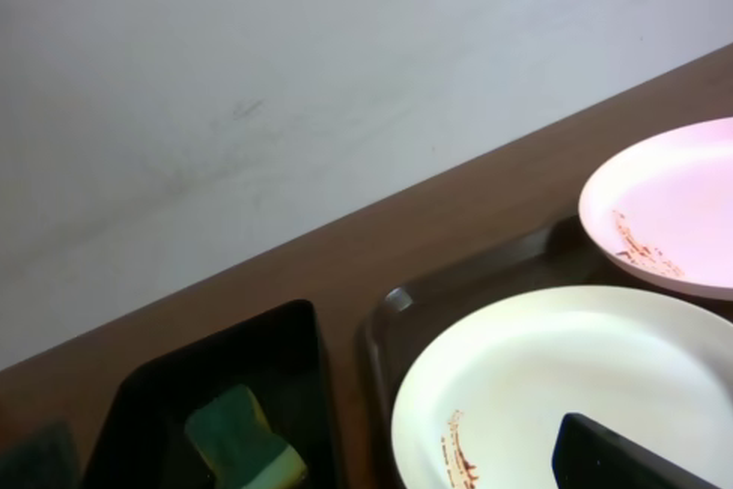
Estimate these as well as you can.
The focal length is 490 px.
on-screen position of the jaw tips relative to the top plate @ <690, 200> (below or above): below
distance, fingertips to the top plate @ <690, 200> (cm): 38.9
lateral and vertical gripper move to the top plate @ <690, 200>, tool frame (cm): 27.4 right, then 3.8 down
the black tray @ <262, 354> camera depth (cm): 42.4
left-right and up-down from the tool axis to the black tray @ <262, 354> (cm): 4.9 left, then 17.9 down
